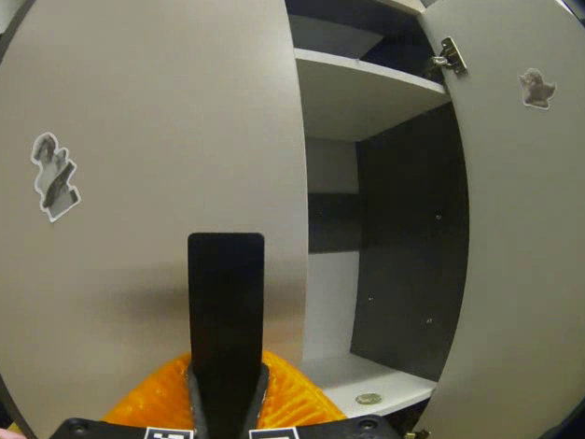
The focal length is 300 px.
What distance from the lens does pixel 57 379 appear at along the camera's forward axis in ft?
0.444

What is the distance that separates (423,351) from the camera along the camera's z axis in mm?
365

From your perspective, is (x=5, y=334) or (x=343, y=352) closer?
(x=5, y=334)

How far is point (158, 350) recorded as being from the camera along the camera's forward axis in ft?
0.534

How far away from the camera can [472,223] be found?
29.3 centimetres

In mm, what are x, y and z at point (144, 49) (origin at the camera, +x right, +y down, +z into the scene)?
(-100, -143, 164)

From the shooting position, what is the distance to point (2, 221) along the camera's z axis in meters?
0.128

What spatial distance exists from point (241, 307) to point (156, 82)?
17.1 centimetres

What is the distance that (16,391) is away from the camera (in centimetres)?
11.8

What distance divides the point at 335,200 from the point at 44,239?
472 millimetres

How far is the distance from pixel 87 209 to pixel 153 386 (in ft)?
0.418

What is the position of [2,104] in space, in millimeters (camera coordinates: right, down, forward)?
(-207, -102, 125)

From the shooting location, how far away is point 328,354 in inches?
22.07

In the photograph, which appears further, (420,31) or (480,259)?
(420,31)

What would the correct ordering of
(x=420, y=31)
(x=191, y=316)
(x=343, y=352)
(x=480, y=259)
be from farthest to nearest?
1. (x=343, y=352)
2. (x=420, y=31)
3. (x=480, y=259)
4. (x=191, y=316)

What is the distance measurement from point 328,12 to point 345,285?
1.716 ft

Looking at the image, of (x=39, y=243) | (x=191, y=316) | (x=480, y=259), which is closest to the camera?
(x=191, y=316)

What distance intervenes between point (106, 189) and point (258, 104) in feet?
0.391

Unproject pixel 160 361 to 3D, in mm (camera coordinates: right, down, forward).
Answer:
(-83, 108, 163)

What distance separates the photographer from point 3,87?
0.123m

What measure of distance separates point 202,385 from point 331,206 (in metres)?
0.470

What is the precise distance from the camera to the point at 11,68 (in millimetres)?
125

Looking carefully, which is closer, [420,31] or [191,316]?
[191,316]
